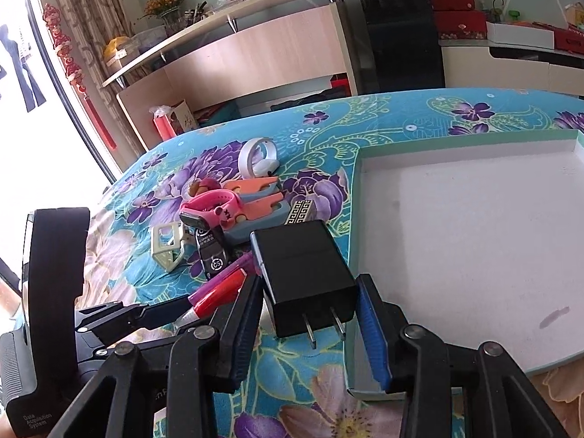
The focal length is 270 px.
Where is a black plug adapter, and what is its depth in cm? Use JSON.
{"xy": [310, 285], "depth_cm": 11.1}
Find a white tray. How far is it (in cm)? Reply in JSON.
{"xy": [522, 241], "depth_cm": 16.6}
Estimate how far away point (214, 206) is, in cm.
28.3
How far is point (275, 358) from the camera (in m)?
0.167
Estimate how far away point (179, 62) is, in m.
1.447
